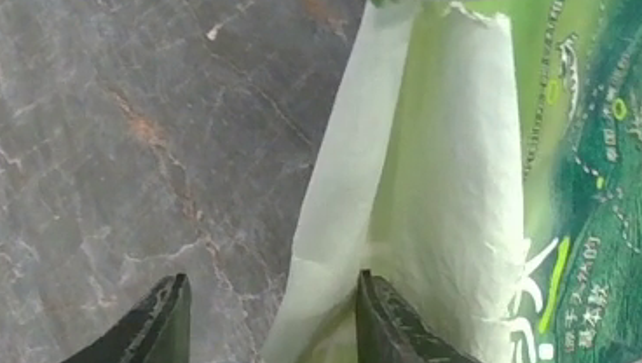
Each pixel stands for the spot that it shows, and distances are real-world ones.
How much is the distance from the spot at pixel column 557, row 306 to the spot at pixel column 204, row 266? About 202 mm.
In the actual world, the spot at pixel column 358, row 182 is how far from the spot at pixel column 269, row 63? About 218 mm.
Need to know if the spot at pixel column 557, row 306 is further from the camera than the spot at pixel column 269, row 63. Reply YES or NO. NO.
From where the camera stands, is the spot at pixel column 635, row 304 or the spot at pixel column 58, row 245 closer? The spot at pixel column 635, row 304.
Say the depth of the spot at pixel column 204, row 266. About 344 mm.
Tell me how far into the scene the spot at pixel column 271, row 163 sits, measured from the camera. About 341 mm.
